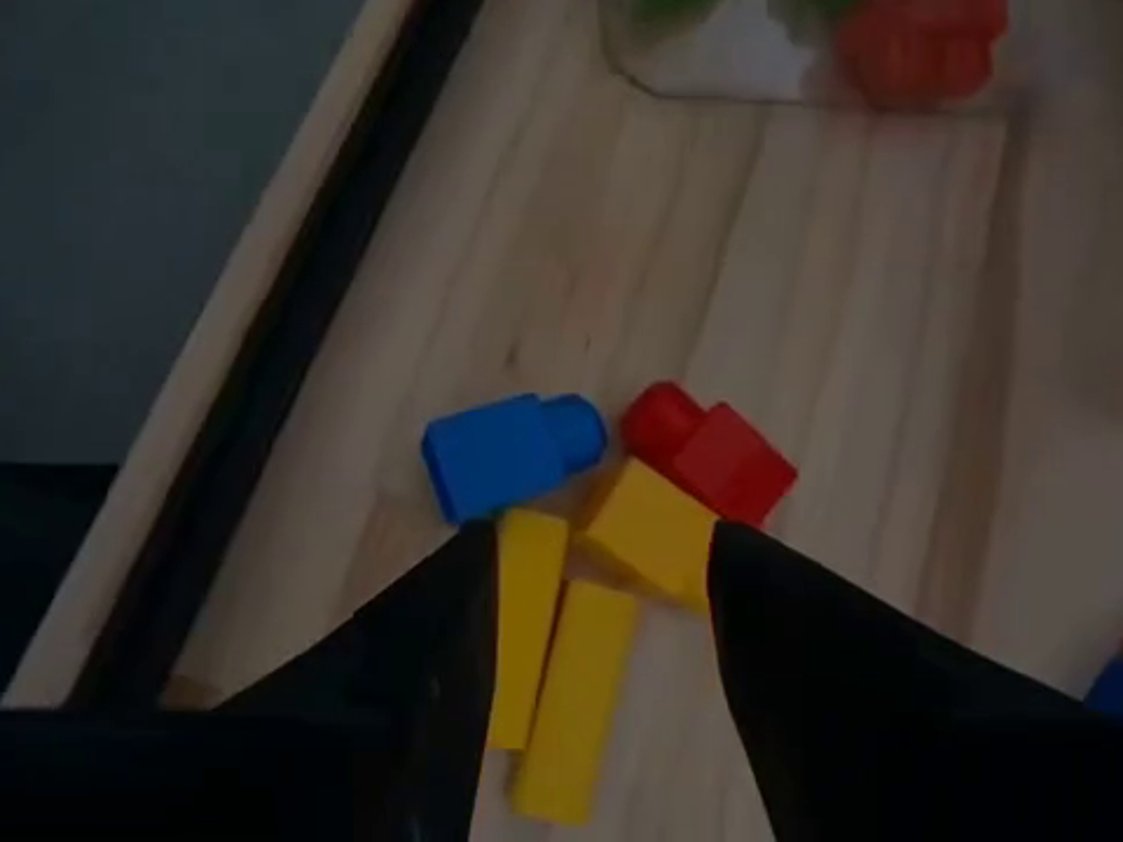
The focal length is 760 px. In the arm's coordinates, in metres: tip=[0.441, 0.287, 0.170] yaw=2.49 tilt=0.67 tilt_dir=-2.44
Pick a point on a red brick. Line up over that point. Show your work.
Red brick: pixel (712, 450)
Where the gripper would land: (498, 620)
Error right in the image ≈ 0.070 m
Error up in the image ≈ 0.056 m
Image right, in the arm's axes = (cos(yaw), sin(yaw)) = (cos(2.49), sin(2.49)) = (-0.795, 0.606)
Image up, in the arm's axes = (-sin(yaw), cos(yaw)) = (-0.606, -0.795)
Move = error right × image right + error up × image up = 0.070 × (-0.795, 0.606) + 0.056 × (-0.606, -0.795) = (-0.090, -0.002) m
New position = tip + move = (0.441, 0.287) + (-0.090, -0.002) = (0.351, 0.285) m
Distance to move = √((-0.090)² + (-0.002)²) = 0.090 m
Lined up already (within 0.02 m)? 0.090 ≥ 0.02, so no
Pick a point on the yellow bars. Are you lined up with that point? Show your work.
Yellow bars: pixel (565, 667)
Where the gripper would land: (498, 620)
Error right in the image ≈ 0.021 m
Error up in the image ≈ -0.016 m
Image right, in the arm's axes = (cos(yaw), sin(yaw)) = (cos(2.49), sin(2.49)) = (-0.795, 0.606)
Image up, in the arm's axes = (-sin(yaw), cos(yaw)) = (-0.606, -0.795)
Move = error right × image right + error up × image up = 0.021 × (-0.795, 0.606) + (-0.016) × (-0.606, -0.795) = (-0.007, 0.025) m
New position = tip + move = (0.441, 0.287) + (-0.007, 0.025) = (0.434, 0.312) m
Distance to move = √((-0.007)² + 0.025²) = 0.026 m
Lined up (within 0.02 m)? 0.026 ≥ 0.02, so no
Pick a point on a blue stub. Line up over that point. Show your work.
Blue stub: pixel (511, 450)
Where the gripper would land: (498, 620)
Error right in the image ≈ 0.000 m
Error up in the image ≈ 0.051 m
Image right, in the arm's axes = (cos(yaw), sin(yaw)) = (cos(2.49), sin(2.49)) = (-0.795, 0.606)
Image up, in the arm's axes = (-sin(yaw), cos(yaw)) = (-0.606, -0.795)
Move = error right × image right + error up × image up = 0.000 × (-0.795, 0.606) + 0.051 × (-0.606, -0.795) = (-0.031, -0.041) m
New position = tip + move = (0.441, 0.287) + (-0.031, -0.041) = (0.410, 0.246) m
Distance to move = √((-0.031)² + (-0.041)²) = 0.051 m
Lined up already (within 0.02 m)? 0.051 ≥ 0.02, so no
